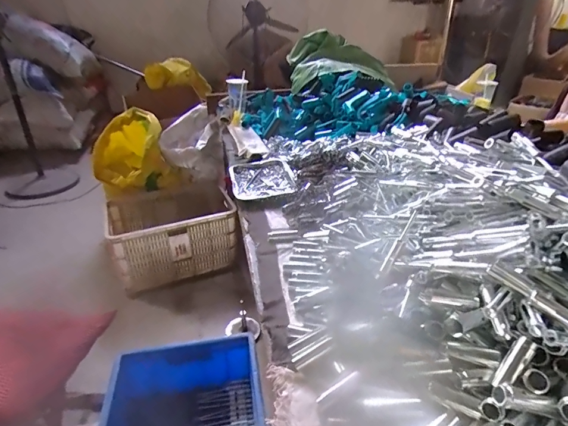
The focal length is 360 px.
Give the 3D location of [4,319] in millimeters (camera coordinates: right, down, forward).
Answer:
(-771, 295, 990)

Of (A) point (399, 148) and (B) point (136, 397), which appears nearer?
(B) point (136, 397)

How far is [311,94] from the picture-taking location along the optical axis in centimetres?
155.0

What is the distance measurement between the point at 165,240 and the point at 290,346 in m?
1.047

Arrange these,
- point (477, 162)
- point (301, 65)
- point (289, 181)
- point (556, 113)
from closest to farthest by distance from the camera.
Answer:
point (477, 162), point (289, 181), point (556, 113), point (301, 65)

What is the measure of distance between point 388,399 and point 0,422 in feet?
2.885

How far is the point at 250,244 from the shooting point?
0.824 m

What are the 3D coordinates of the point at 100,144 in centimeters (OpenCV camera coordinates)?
(-78.6, -29.3, 154.1)

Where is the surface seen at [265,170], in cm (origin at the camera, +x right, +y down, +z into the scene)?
(-5.9, -13.9, 117.5)

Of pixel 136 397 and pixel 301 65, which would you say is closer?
pixel 136 397

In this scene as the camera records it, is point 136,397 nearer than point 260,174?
Yes

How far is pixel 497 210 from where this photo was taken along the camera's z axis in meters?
0.577

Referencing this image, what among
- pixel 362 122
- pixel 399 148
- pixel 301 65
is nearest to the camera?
pixel 399 148

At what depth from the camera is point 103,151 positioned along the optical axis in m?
1.531

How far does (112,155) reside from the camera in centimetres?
190.1

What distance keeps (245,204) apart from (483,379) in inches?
27.25

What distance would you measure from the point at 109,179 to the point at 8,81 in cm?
93.8

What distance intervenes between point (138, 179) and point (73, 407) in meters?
0.978

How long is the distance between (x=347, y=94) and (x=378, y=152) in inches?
18.98

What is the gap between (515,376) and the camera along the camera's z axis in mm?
429

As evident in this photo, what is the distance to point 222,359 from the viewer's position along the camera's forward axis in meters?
0.842

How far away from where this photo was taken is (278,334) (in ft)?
1.930

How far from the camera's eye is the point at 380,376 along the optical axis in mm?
484
